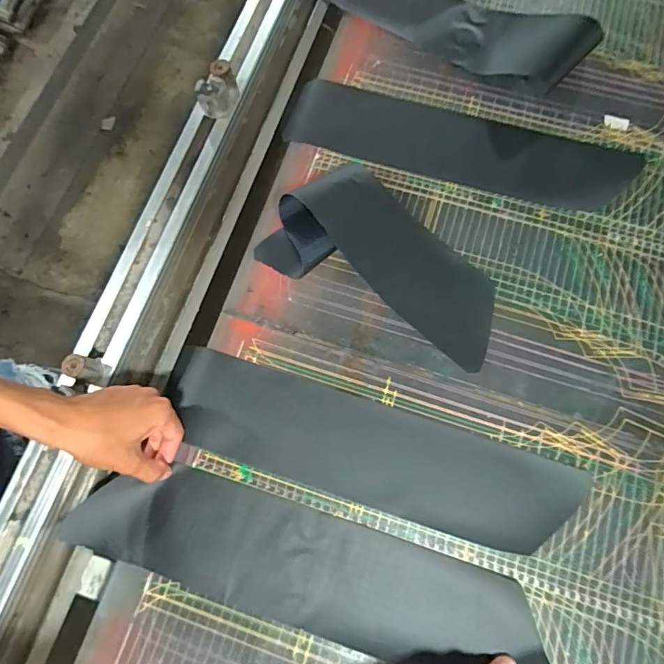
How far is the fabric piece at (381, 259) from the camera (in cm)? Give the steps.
Endpoints: (280, 198), (493, 310)
Actual span: about 27.2 cm
Span in pixels = sqrt((493 - 280)^2 + (310 - 198)^2) = 241 px
Focal length: about 450 px
Depth = focal length * actual span / span in pixels = 450 * 27.2 / 241 = 50.8 cm
